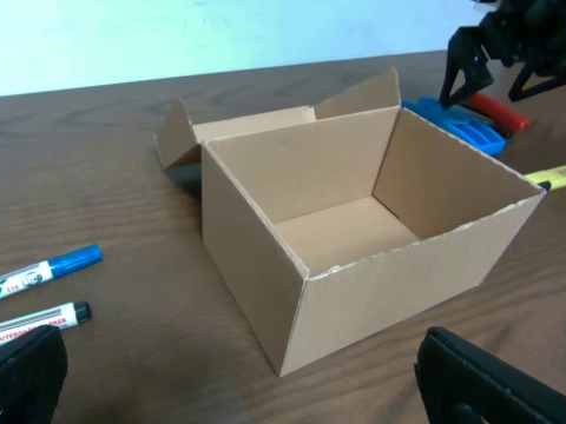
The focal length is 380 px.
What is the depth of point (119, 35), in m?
0.540
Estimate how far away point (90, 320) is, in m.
0.267
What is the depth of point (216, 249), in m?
0.298
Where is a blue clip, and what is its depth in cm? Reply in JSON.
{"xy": [462, 124], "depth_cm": 48.3}
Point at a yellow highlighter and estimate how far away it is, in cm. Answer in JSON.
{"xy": [559, 177], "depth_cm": 42.2}
